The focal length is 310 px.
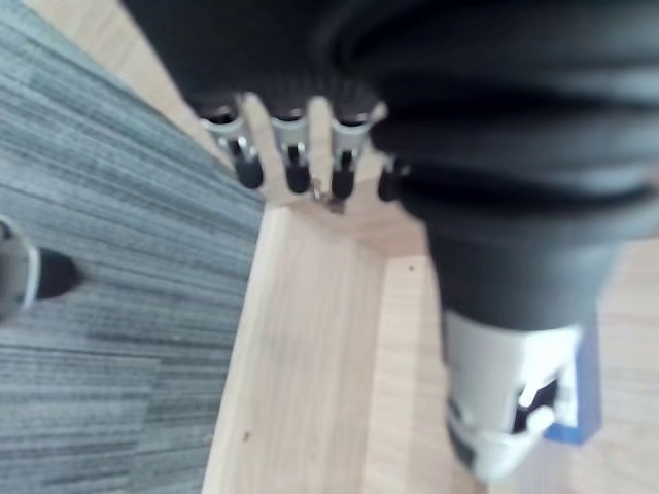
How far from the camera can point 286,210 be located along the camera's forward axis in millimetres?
592

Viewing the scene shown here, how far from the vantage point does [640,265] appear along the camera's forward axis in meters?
0.490

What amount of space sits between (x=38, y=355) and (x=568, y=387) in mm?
612

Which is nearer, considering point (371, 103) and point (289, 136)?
point (371, 103)

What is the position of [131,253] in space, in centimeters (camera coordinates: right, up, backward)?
(-30.1, 0.1, -45.5)

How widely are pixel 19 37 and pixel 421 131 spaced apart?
57.8 cm

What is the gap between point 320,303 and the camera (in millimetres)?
631

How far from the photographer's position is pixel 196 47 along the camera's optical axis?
61 mm

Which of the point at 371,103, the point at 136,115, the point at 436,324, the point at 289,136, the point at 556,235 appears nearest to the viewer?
the point at 556,235

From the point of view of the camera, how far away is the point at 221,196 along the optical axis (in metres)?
0.564

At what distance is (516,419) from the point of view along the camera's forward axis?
0.249ft

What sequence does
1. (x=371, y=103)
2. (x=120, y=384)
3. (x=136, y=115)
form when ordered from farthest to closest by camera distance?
(x=136, y=115)
(x=120, y=384)
(x=371, y=103)

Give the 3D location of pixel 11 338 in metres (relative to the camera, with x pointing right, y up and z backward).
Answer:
(-0.382, -0.099, -0.359)

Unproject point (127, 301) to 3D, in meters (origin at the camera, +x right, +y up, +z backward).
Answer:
(-0.303, -0.067, -0.448)

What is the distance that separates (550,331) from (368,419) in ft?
2.478

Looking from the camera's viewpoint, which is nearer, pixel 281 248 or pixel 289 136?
pixel 289 136

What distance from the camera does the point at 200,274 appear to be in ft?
1.732

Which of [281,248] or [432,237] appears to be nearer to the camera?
[432,237]

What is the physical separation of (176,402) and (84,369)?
0.139m

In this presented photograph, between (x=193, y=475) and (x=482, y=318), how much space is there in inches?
24.22

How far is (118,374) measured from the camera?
1.432 feet

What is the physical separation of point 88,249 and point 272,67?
48.1 centimetres

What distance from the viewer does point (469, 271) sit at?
6.1 centimetres
